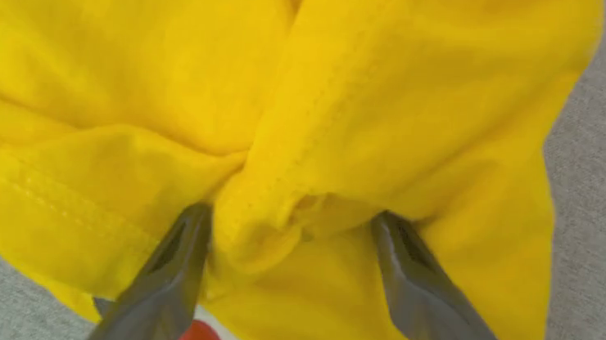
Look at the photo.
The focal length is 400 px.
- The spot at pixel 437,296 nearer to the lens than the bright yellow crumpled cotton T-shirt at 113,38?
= yes
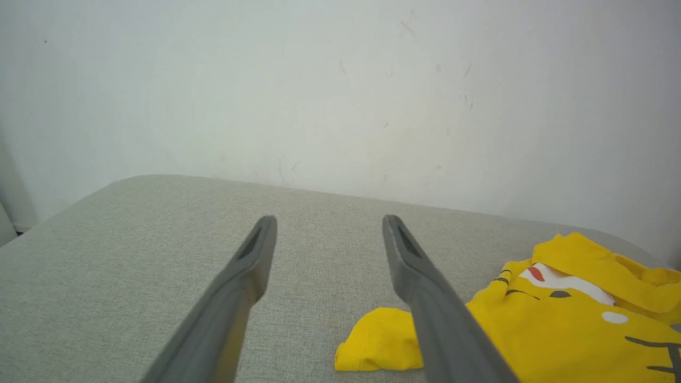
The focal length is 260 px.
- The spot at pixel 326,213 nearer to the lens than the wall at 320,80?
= yes
